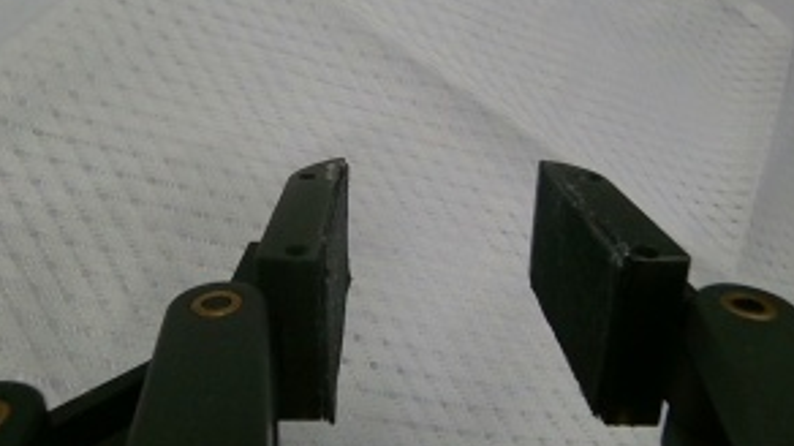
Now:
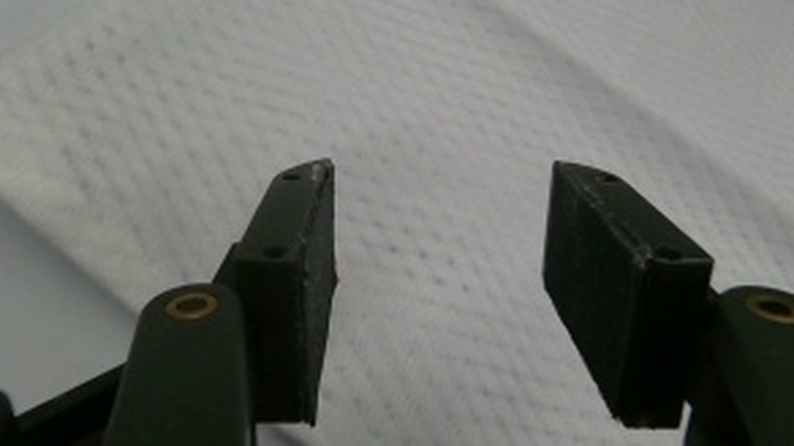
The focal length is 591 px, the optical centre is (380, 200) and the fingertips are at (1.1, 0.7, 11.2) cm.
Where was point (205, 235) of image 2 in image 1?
[81, 334]
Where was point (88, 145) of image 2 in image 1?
out of view
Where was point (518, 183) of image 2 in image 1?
[459, 212]
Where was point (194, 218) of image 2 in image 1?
[67, 317]
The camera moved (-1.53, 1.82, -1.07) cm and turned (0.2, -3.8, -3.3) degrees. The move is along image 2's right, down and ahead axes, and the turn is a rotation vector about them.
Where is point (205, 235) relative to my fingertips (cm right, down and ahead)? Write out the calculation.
In image 1: (81, 334)
Lens distortion: small
With the camera's turn undone = (81, 334) rotated by (-0.2, 3.8, 3.3) degrees = (122, 316)
Disparity in x = 122 - 205 = -83 px
Pixels from centre = 122 - 380 = -258 px
Depth = (focal length * move right - pixels from centre * move ahead) / disparity = (591 * (-1.53) - (-258) * (-1.07)) / (-83) = (-904.23 - 276.06) / (-83) = -1180.29 / (-83) = 14.2 cm
Right of the camera = (x - centre x) * depth / focal length = (205 - 380) * 14.2 / 591 = -4.2 cm
Down from the camera = (y - centre y) * depth / focal length = (235 - 200) * 14.2 / 591 = 0.8 cm
From the fingertips = (right, down, depth) - fingertips = (-4.2, 0.8, 14.2) - (1.1, 0.7, 11.2) = (-5.3, 0.1, 3.0) cm
Would the fingertips close on that exact spot? no
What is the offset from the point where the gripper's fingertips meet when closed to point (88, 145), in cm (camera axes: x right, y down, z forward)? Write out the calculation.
In image 1: out of view, so can't triangulate
Estimated depth ≈ 14.0 cm
Right of the camera = (x - centre x) * depth / focal length = (88 - 380) * 14.0 / 591 = -6.9 cm
Down from the camera = (y - centre y) * depth / focal length = (145 - 200) * 14.0 / 591 = -1.3 cm
From the fingertips = (right, down, depth) - fingertips = (-6.9, -1.3, 14.0) - (1.1, 0.7, 11.2) = (-8.0, -2.0, 2.8) cm
Would the fingertips close on that exact spot? no
